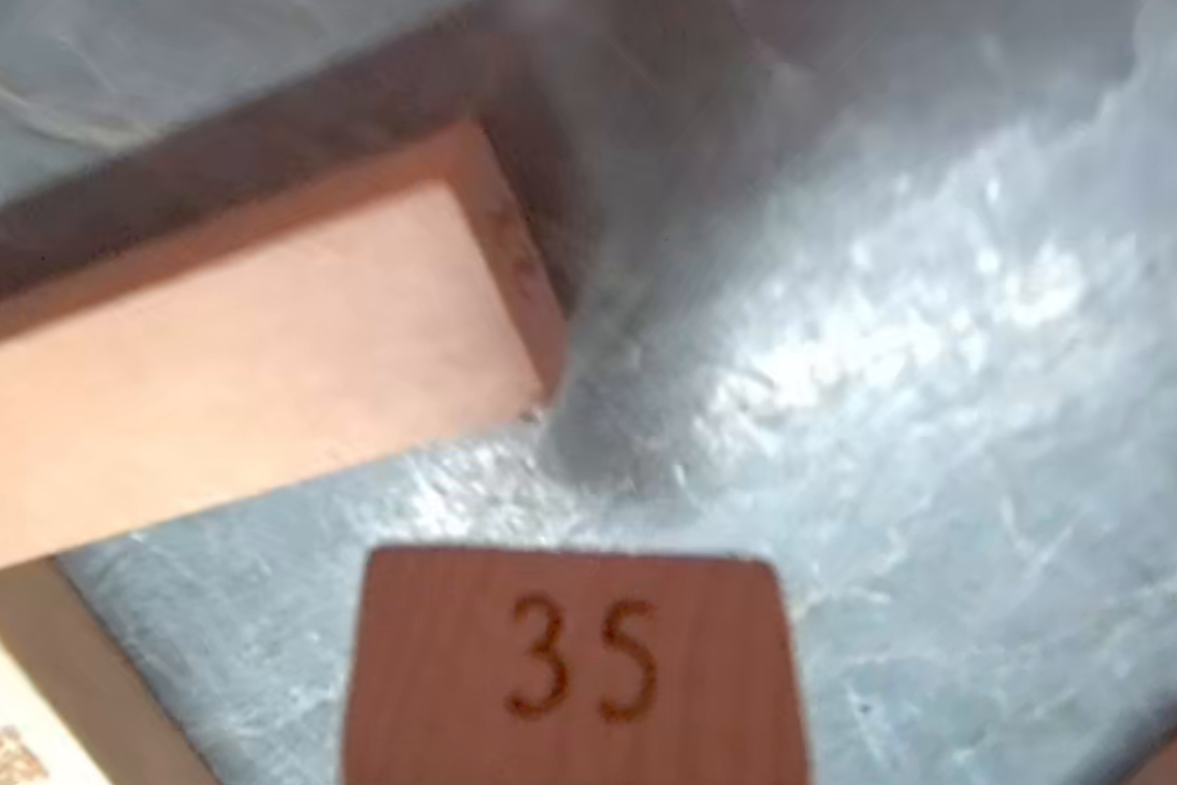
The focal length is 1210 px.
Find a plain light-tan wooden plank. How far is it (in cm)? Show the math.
Position in the image: (335, 326)
Edges: (161, 242), (255, 492)
Apparent span = sqrt((255 - 161)^2 + (492 - 242)^2) = 267 px
Physical span: about 2.7 cm
Depth = focal length * physical span / apparent span = 1210 * 2.7 / 267 = 12.2 cm
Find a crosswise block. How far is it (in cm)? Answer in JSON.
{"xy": [574, 737], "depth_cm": 6.7}
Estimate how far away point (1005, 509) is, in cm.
13.5
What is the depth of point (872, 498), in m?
0.14
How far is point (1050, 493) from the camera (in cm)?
13.3
